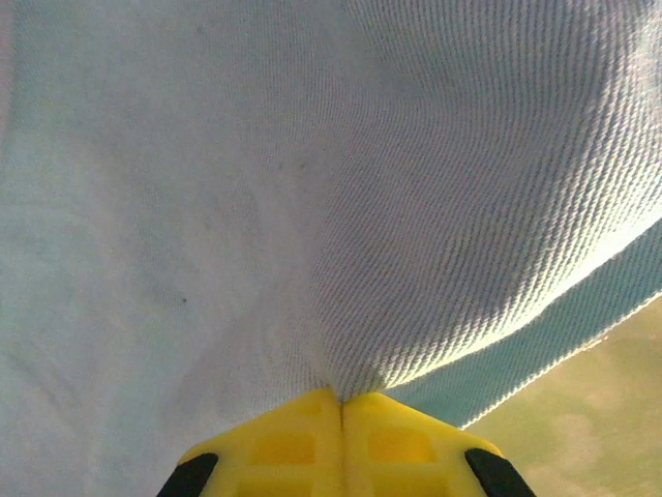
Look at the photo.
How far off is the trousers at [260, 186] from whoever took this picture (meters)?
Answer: 0.142
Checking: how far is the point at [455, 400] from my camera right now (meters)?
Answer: 0.124
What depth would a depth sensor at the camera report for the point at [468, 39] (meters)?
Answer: 0.095
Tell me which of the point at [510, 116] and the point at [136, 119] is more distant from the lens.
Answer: point at [136, 119]
